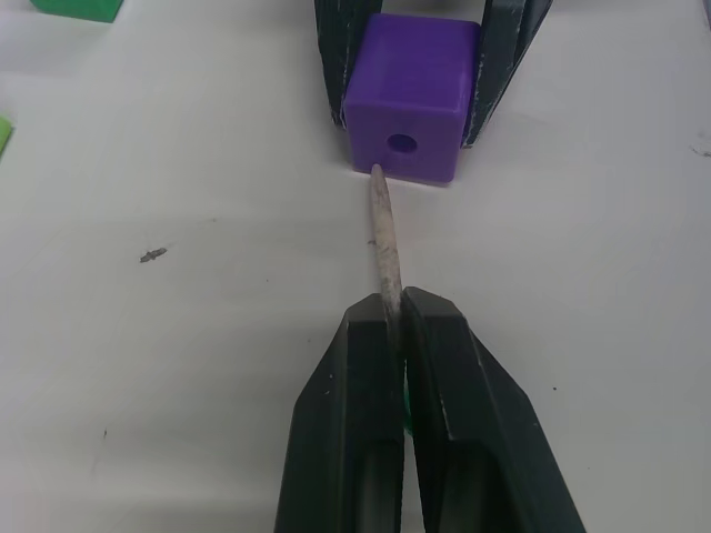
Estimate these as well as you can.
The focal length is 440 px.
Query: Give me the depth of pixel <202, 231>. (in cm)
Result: Around 12.7cm.
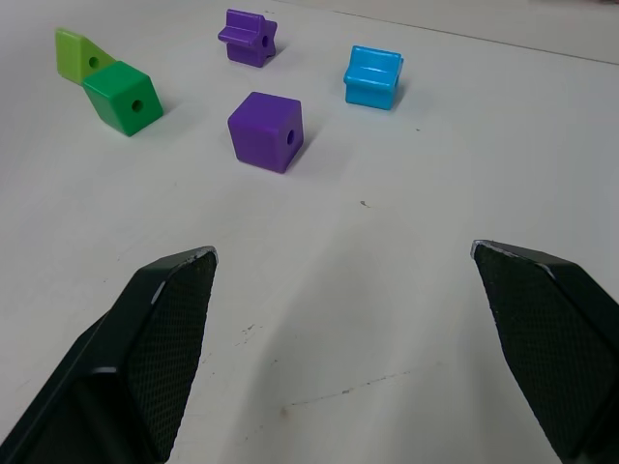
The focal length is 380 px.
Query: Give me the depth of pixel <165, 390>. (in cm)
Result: Around 6.8cm.
